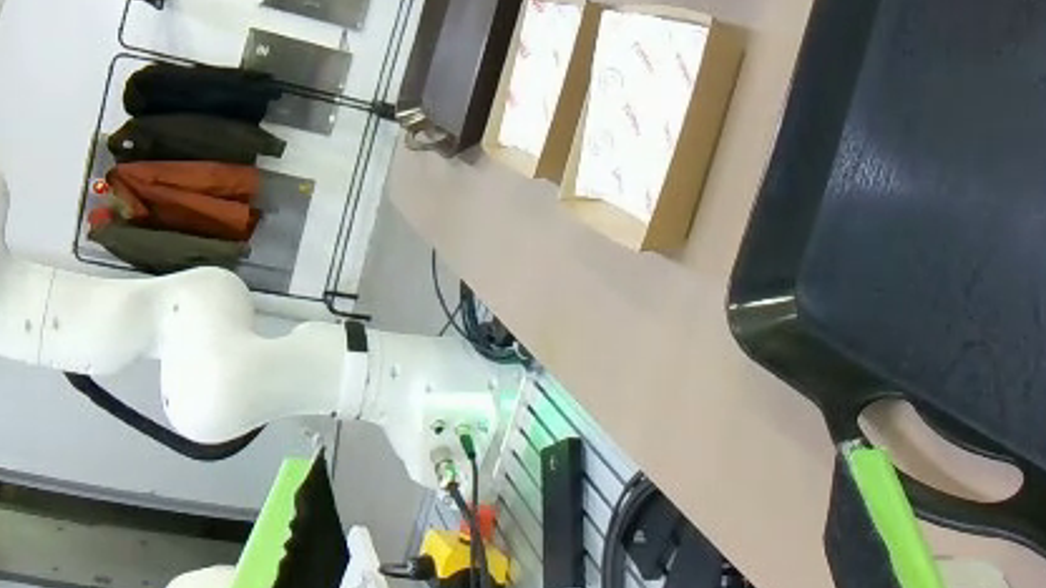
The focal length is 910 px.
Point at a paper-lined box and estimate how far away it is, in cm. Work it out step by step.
Pixel: (665, 66)
Edge pixels: (620, 242), (678, 10)
Size in the image = sqrt((678 - 620)**2 + (242 - 10)**2) = 239 px
Actual size ~ 15.2 cm
Distance from the camera = focal length * actual size / size in the image = 910 * 15.2 / 239 = 57.9 cm
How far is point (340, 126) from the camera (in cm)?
428.5
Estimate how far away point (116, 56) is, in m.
3.751
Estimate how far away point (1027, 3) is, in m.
0.334
